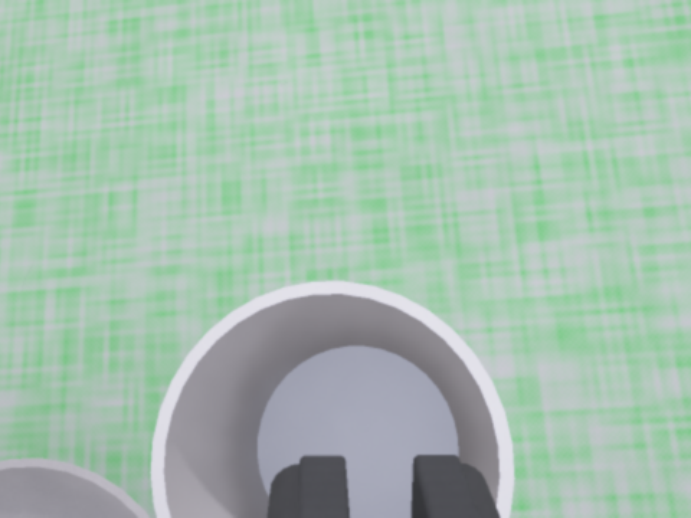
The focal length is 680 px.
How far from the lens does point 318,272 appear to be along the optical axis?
278 millimetres

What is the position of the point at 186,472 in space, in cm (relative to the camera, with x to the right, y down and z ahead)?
(-4.0, 5.4, 17.1)

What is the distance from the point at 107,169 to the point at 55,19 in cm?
8.3

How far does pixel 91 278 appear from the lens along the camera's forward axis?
285mm

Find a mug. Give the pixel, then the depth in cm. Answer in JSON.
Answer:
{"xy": [324, 402], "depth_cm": 26.1}

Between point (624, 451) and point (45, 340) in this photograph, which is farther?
point (45, 340)

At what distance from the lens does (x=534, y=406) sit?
25.9 centimetres

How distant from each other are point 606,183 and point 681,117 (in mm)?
42

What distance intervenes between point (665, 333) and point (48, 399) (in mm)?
244

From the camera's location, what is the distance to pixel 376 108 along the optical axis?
0.293 m

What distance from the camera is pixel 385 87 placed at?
11.63 inches

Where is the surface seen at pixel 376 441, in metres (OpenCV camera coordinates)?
(0.012, 0.068, 0.256)

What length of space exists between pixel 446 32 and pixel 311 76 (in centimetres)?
6.2

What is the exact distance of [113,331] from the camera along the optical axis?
278 mm

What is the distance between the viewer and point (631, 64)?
28.9 cm

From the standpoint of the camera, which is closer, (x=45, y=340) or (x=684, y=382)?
(x=684, y=382)

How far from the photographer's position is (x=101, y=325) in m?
0.279
